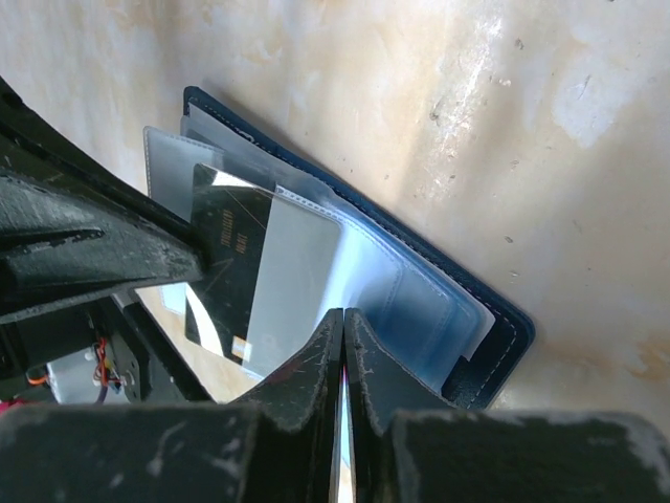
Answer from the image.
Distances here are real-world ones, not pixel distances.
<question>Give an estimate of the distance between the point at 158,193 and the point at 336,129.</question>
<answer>Straight-line distance, the point at 158,193 to the point at 336,129: 7.7 centimetres.</answer>
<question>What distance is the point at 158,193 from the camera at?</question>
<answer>In camera coordinates, the point at 158,193 has a depth of 17.6 centimetres.</answer>
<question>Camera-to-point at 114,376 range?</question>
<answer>The camera sees the point at 114,376 at a depth of 43.8 centimetres.</answer>
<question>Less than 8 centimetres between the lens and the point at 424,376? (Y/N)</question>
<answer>N.</answer>
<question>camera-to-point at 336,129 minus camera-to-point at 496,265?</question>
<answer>The distance from the camera to the point at 336,129 exceeds that to the point at 496,265 by 2.8 centimetres.</answer>
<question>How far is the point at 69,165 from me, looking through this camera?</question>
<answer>In this image, the depth of the point at 69,165 is roughly 15.6 centimetres.</answer>
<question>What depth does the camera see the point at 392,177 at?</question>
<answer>From the viewpoint of this photo, the point at 392,177 is 13.0 centimetres away.</answer>
